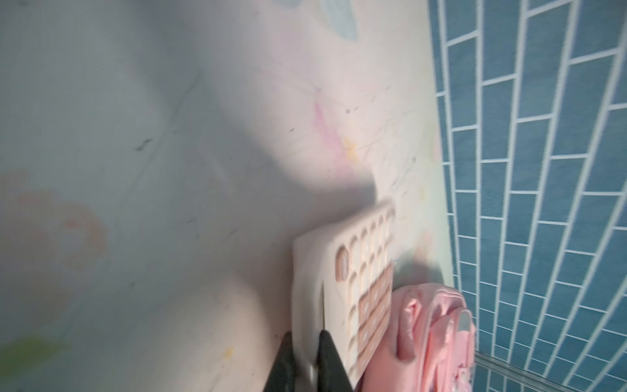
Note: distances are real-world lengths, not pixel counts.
Pixel (250, 46) and pixel (386, 77): distance?
Answer:
15.4 centimetres
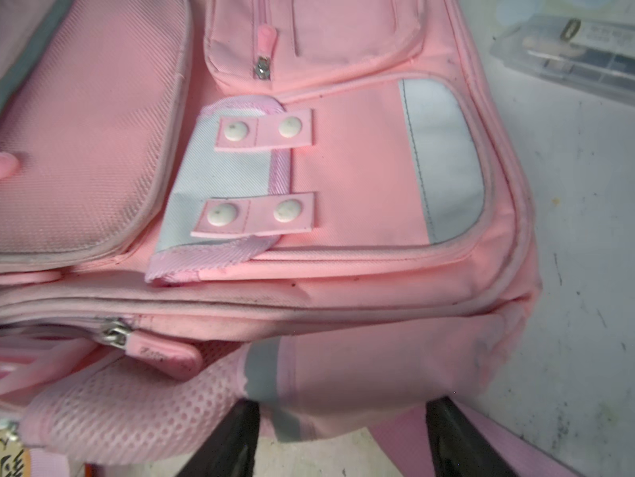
Pixel (402, 300) and pixel (561, 377): distance?
Answer:
11.0 centimetres
